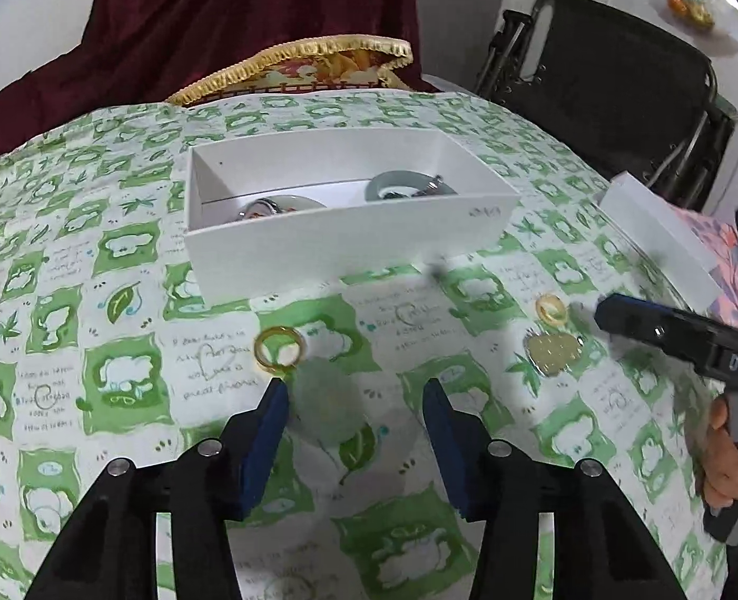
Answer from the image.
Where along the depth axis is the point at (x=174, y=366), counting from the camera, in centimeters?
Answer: roughly 11.8 centimeters
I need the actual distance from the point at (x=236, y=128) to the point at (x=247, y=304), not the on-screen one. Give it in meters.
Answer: roughly 0.239 meters
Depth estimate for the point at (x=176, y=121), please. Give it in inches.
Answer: roughly 11.3 inches
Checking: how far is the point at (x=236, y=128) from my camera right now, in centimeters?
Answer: roughly 28.3 centimeters
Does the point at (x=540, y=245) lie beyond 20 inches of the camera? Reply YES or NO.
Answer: NO
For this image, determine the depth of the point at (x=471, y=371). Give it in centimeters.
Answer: roughly 14.4 centimeters
